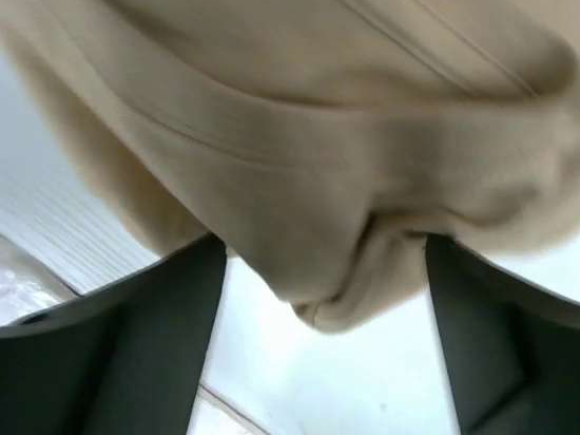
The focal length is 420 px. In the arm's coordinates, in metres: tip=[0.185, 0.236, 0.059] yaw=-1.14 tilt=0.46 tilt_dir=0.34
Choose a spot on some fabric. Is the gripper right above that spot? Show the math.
Fabric: pixel (322, 97)
Going straight down, the gripper lands at: (325, 238)
Gap right in the image ~ 0.000 m
Gap up in the image ~ 0.054 m
Image right, in the arm's axes = (cos(yaw), sin(yaw)) = (cos(-1.14), sin(-1.14)) = (0.418, -0.909)
Image up, in the arm's axes = (-sin(yaw), cos(yaw)) = (0.909, 0.418)
Move = gap right * image right + gap up * image up = 0.000 * (0.418, -0.909) + 0.054 * (0.909, 0.418) = (0.049, 0.023) m
Goal = tip + move = (0.185, 0.236) + (0.049, 0.023) = (0.234, 0.259) m
Length of the move = sqrt(0.049**2 + 0.023**2) = 0.054 m
Lined up (within 0.02 m)? 0.054 >= 0.02, so no
